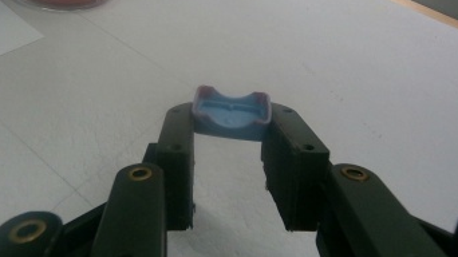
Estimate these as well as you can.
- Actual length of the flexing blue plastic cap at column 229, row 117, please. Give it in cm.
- 2.3 cm.
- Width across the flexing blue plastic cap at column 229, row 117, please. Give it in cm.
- 1.2 cm.
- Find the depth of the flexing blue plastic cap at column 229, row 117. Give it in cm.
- 8.4 cm.
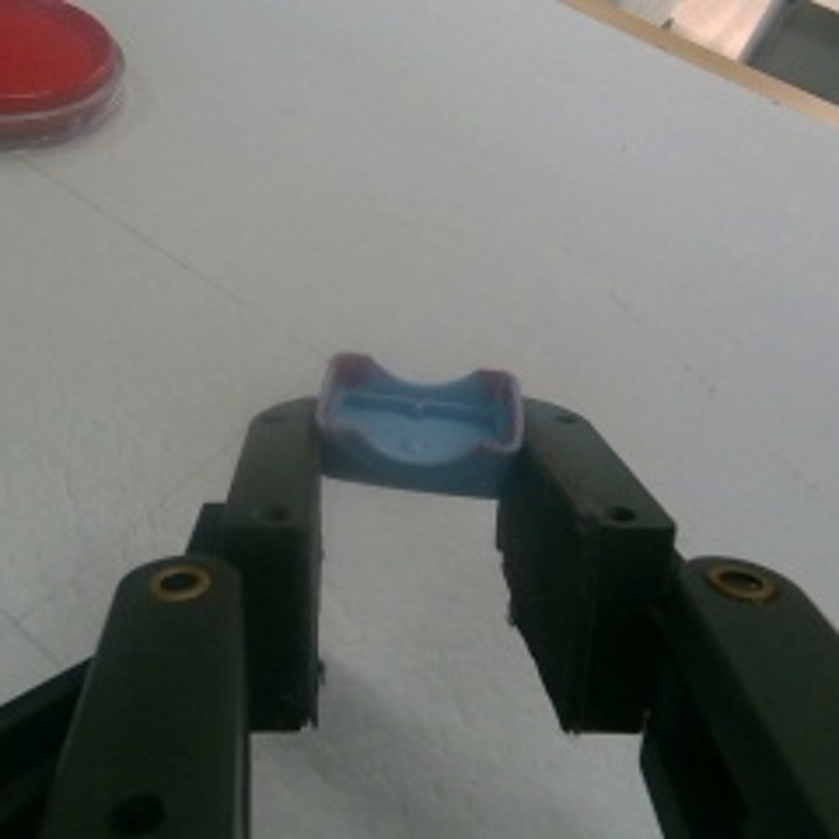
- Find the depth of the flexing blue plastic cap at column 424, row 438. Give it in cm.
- 8.3 cm.
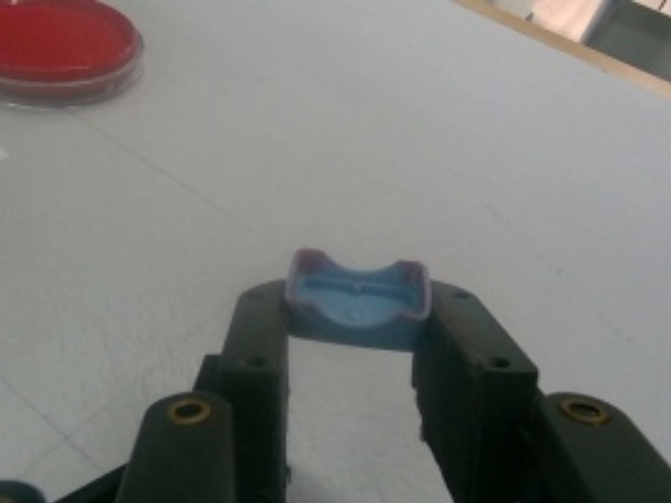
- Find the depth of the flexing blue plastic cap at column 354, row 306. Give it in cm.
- 8.4 cm.
